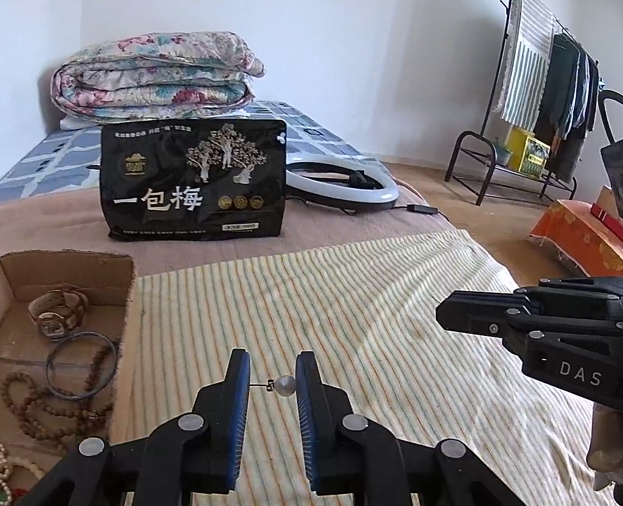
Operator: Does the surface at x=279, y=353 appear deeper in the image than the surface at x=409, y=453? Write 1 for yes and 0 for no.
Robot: 1
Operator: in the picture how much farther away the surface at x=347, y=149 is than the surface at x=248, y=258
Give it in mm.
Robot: 588 millimeters
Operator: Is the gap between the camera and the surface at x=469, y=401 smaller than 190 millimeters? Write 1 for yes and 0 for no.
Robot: 0
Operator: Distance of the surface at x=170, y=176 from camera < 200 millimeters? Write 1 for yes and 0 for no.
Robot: 0
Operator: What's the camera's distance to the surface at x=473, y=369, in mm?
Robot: 308 millimeters
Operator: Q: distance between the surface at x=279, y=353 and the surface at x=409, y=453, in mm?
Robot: 228 millimeters
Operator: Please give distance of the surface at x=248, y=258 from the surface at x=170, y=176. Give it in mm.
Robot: 146 millimeters
